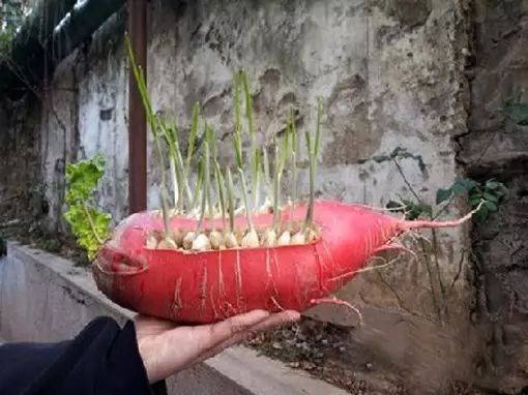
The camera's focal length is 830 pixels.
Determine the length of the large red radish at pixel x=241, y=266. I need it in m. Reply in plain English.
Measured along its longest side, the large red radish at pixel x=241, y=266 is about 0.390 m.
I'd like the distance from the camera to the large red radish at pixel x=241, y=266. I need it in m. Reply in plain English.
Measured from the camera, the large red radish at pixel x=241, y=266 is 0.849 m away.
